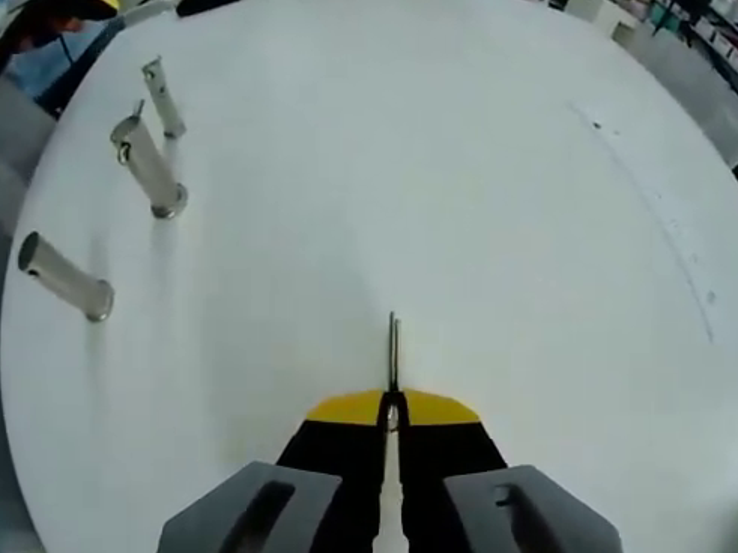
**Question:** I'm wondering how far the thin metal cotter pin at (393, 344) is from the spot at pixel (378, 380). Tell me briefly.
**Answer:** Just about 1.8 centimeters.

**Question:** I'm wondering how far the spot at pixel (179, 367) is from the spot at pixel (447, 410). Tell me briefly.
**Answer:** Just about 12.3 centimeters.

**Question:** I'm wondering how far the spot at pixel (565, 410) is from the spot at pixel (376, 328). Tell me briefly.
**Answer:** Just about 11.4 centimeters.

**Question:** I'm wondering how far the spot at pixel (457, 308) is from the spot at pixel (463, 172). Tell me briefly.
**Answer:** Just about 9.5 centimeters.

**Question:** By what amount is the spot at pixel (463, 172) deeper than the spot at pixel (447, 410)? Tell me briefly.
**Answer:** Close to 10.2 centimeters.

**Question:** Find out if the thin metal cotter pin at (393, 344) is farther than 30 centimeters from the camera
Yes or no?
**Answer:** No

